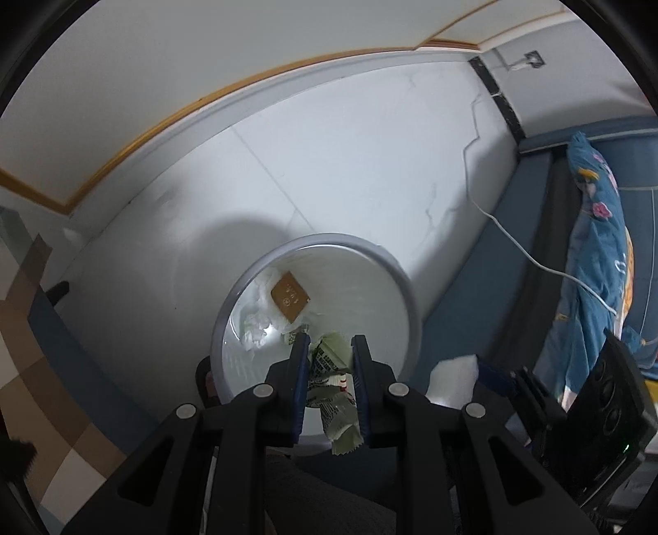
Should I tell a person facing the camera to turn to their right from the foam block near x=455, y=381 to find the crumpled green wrapper near x=331, y=385?

yes

A gripper sweeps horizontally across the image from the left edge to the right edge. Which does it pass first, the foam block near x=455, y=381 or the crumpled green wrapper near x=331, y=385?

the crumpled green wrapper

Which of the crumpled green wrapper near x=331, y=385 or the brown square packet near x=289, y=296 would a wiper moving downward from the image's top border reach sooner?

the brown square packet

